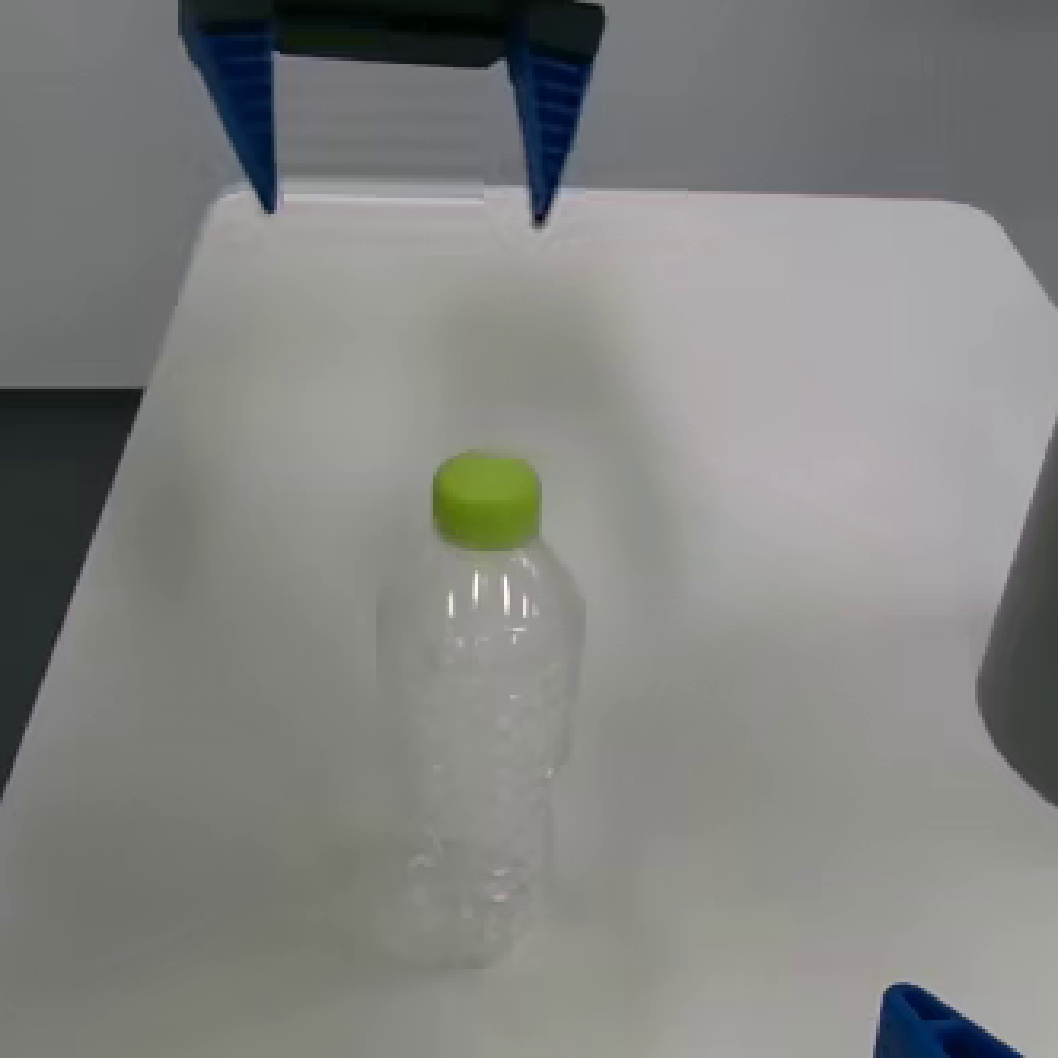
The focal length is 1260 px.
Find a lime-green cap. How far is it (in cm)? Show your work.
Pixel: (466, 505)
Edge pixels: (434, 501), (540, 501)
Span in pixels = 540 - 434 = 106 px
Actual span ≈ 2.8 cm
Depth = focal length · actual span / span in pixels = 1260 · 2.8 / 106 = 33.3 cm
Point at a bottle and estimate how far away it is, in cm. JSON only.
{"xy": [479, 651], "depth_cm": 34.1}
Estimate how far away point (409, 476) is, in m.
0.64
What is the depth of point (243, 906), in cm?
45.2
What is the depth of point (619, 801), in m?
0.50
